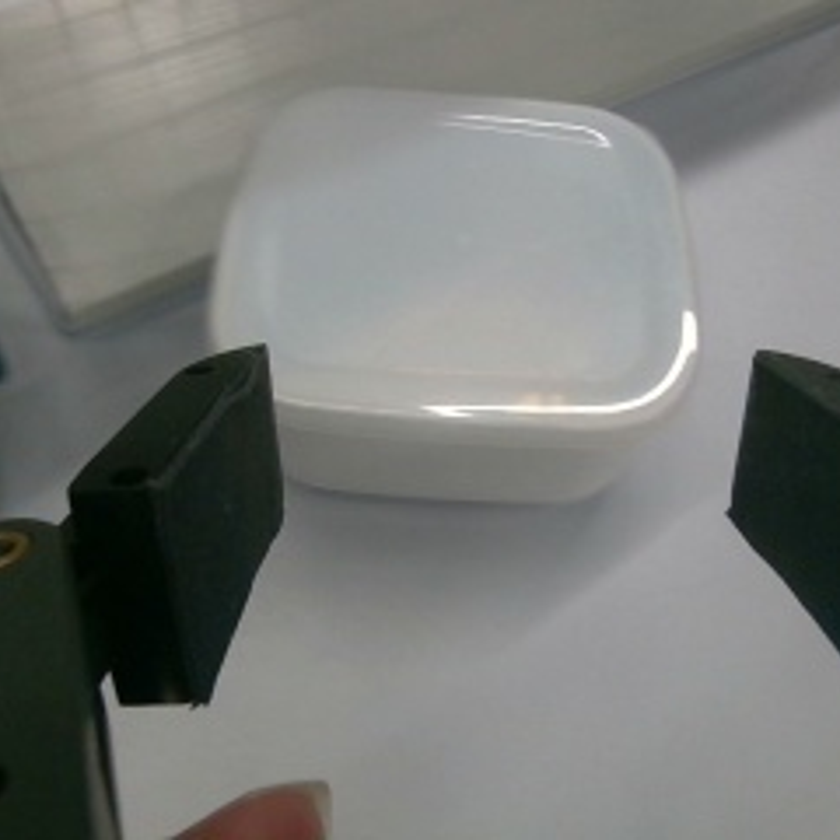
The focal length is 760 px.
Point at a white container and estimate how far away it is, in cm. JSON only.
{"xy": [460, 292], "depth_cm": 19.3}
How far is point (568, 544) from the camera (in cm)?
23.0
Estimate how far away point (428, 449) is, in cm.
18.7
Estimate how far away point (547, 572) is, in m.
0.225
